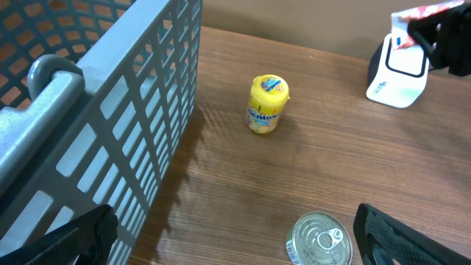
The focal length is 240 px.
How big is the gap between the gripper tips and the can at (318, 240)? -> 0.246m
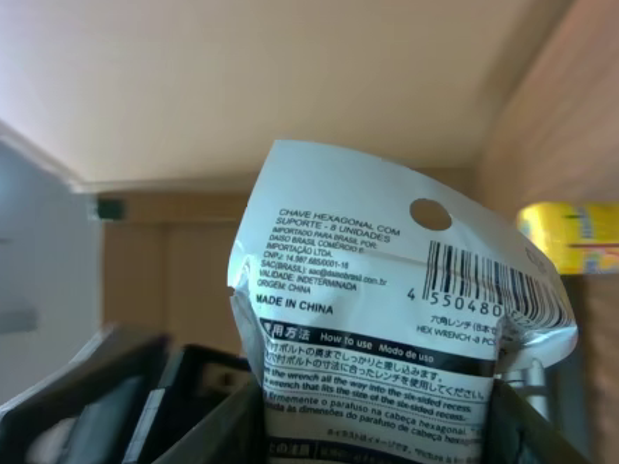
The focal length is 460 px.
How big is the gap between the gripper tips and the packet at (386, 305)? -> 0.025m
